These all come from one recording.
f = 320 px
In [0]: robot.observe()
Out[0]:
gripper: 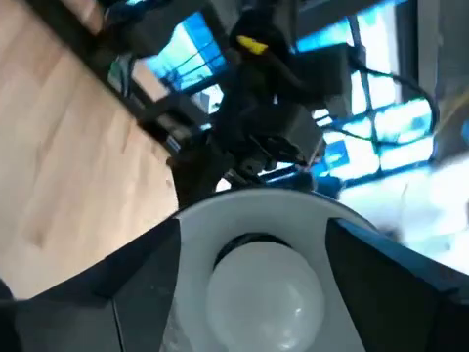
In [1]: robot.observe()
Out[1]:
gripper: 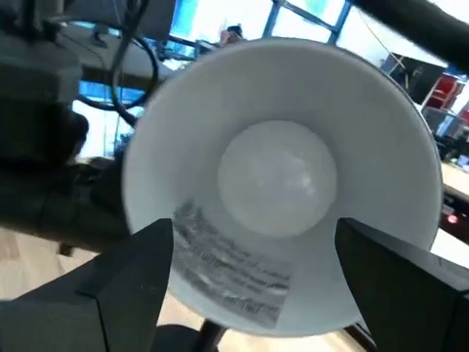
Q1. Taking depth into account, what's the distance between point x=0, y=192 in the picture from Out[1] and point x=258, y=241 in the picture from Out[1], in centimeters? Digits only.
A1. 16.4

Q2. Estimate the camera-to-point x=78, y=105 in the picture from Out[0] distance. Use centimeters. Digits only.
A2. 52.6

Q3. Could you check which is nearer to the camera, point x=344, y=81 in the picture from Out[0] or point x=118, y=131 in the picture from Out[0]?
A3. point x=344, y=81 in the picture from Out[0]

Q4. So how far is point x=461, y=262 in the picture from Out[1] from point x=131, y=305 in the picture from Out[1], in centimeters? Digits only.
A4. 116.9

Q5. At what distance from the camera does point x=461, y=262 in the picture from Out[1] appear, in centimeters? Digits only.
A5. 96.8

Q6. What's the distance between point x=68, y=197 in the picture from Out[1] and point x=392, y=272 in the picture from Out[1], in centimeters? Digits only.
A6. 19.4

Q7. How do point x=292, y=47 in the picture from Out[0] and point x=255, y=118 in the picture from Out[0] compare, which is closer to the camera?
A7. point x=255, y=118 in the picture from Out[0]

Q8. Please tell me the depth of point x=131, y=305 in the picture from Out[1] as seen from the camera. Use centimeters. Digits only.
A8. 7.1

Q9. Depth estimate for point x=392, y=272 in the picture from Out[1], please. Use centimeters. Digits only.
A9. 7.6

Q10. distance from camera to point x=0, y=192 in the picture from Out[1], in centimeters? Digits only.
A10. 19.4

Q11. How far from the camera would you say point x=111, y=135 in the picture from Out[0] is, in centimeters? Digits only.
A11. 58.0

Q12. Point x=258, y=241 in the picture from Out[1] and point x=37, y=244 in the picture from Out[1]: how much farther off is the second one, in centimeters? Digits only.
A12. 30.3

